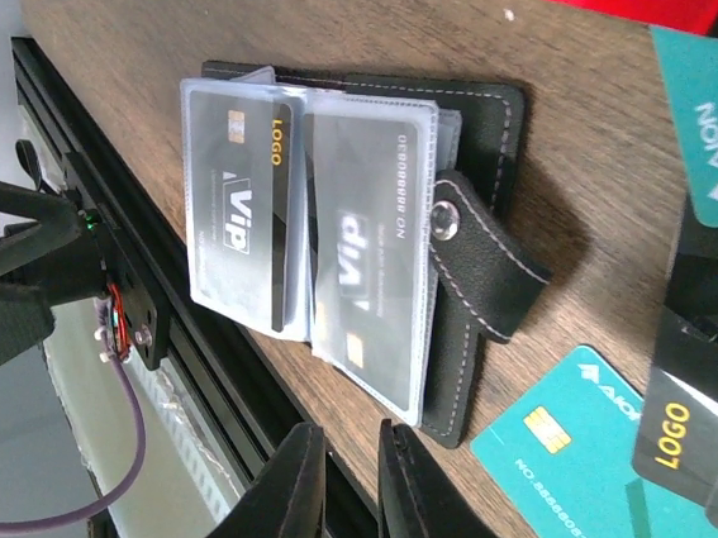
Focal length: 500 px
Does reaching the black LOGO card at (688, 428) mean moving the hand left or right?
Right
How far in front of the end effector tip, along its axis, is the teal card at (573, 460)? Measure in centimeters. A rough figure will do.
2 cm
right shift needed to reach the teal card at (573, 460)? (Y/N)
Y
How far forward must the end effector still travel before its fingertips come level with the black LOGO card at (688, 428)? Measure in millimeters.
7 mm
